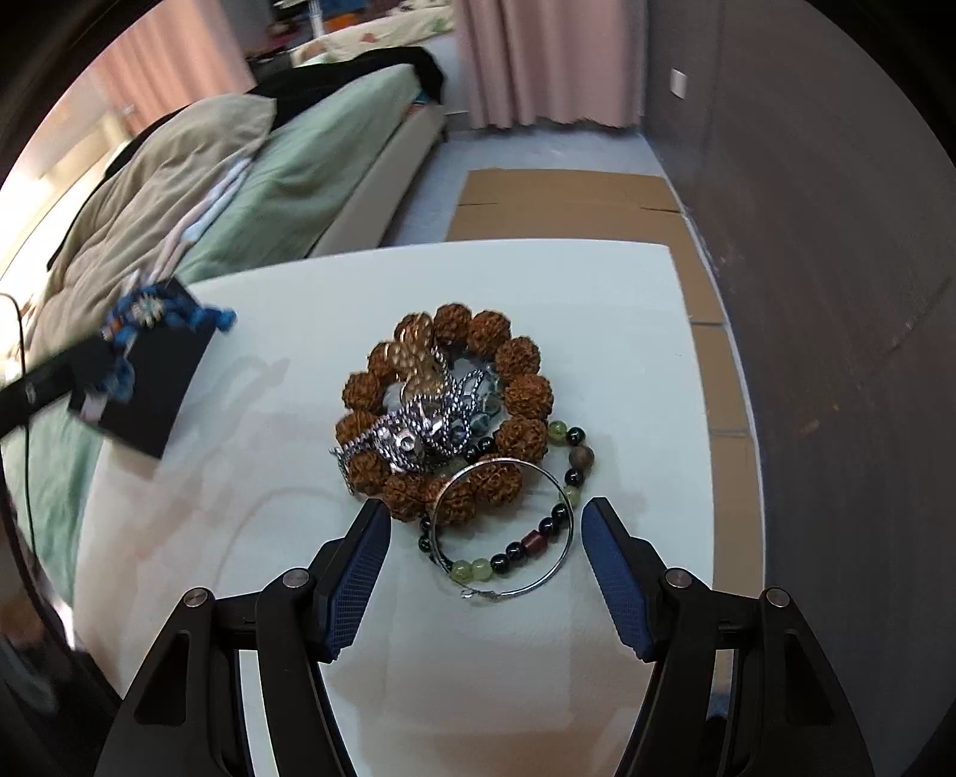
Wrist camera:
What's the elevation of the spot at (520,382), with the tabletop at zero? Its height is 0.8 inches.
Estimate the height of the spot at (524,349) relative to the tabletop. Its height is 0.8 inches.
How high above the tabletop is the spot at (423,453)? It's 0.8 inches up.
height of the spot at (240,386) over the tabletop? Its height is 0.0 inches.
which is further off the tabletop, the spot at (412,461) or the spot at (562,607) The spot at (412,461) is higher.
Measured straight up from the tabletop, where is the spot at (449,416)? Its height is 0.7 inches.
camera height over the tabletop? It's 5.6 inches up.
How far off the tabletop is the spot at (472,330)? Its height is 0.9 inches.
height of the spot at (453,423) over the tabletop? It's 0.6 inches up.
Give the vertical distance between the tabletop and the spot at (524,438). It's 0.7 inches up.
